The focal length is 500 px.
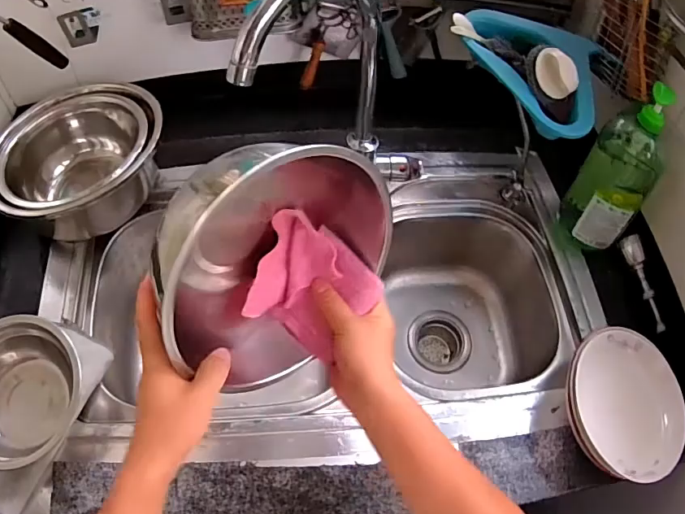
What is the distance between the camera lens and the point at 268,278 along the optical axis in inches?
17.49

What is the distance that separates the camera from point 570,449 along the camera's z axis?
21.87 inches

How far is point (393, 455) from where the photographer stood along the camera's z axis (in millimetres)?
390

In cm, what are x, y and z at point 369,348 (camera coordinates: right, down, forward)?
(2.4, 7.6, 41.6)

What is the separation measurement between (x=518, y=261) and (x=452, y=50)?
37.0cm

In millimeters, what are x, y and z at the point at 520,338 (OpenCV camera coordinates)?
(298, 124, 782)

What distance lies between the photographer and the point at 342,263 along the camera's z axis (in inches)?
17.64

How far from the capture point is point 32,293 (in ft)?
2.040

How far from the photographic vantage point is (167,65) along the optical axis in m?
0.759

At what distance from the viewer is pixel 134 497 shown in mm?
300

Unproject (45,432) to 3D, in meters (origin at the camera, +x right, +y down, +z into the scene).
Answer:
(-0.348, 0.206, 0.488)

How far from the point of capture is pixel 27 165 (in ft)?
2.034

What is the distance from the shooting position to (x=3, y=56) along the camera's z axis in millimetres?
655

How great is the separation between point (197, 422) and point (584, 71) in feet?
2.185

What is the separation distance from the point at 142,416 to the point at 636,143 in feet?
2.201
